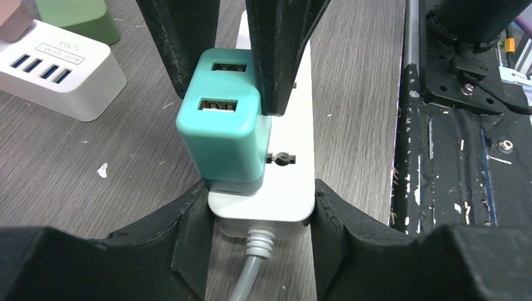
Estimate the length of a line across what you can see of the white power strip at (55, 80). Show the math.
Real size ~ 5.5 cm
Edges: (46, 107), (73, 33)
Size in the image = sqrt((73 - 46)**2 + (107 - 33)**2) = 79 px
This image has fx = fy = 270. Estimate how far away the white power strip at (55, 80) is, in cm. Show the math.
Distance from the camera = focal length * real size / size in the image = 270 * 5.5 / 79 = 18.8 cm
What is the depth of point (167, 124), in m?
0.198
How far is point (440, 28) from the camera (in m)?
0.256
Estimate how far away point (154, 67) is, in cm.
22.2
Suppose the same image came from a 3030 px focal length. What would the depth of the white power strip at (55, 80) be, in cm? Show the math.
Distance from the camera = focal length * real size / size in the image = 3030 * 5.5 / 79 = 210.9 cm
